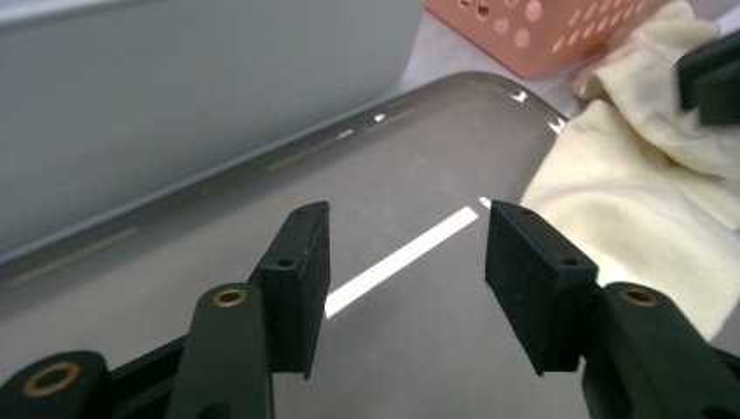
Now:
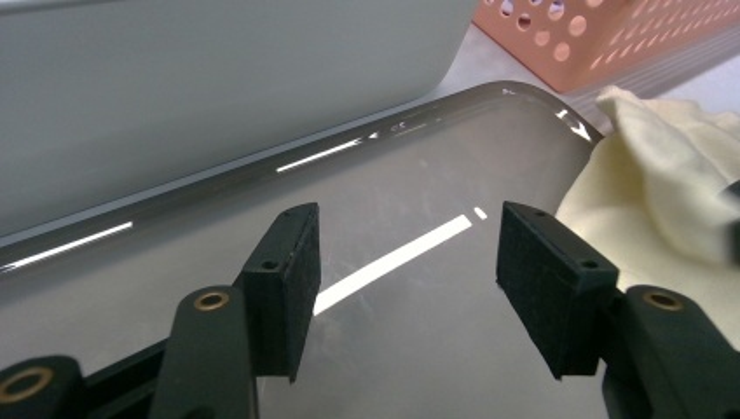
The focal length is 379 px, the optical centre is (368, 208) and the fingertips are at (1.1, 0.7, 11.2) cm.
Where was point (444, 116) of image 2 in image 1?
[413, 109]
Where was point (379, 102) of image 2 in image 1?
[353, 97]
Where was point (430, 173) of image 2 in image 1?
[405, 168]
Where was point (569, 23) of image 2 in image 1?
[526, 9]
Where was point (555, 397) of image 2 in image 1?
[540, 394]
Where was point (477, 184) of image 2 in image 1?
[452, 177]
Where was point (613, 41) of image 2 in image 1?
[572, 22]
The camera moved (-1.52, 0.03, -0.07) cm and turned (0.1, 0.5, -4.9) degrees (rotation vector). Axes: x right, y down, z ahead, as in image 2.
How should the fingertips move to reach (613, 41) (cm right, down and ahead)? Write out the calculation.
Match in image 1: (572, 22)
Lens distortion: small
Without the rotation = (572, 22) rotated by (-0.1, -0.5, 4.9) degrees = (583, 42)
Shift in x = 583 - 613 = -30 px
Pixels from centre = 583 - 368 = 215 px
Depth = (focal length · move right - pixels from centre · move ahead) / shift = (379 · (-1.52) - 215 · (-0.07)) / (-30) = (-576.08 - (-15.05)) / (-30) = -561.03 / (-30) = 18.7 cm
Right of the camera ≈ 12.2 cm
Down from the camera ≈ -8.4 cm
From the fingertips = (right, down, depth) - fingertips = (12.2, -8.4, 18.7) - (1.1, 0.7, 11.2) = (11.1, -9.1, 7.5) cm
Would the fingertips close on that exact spot? no
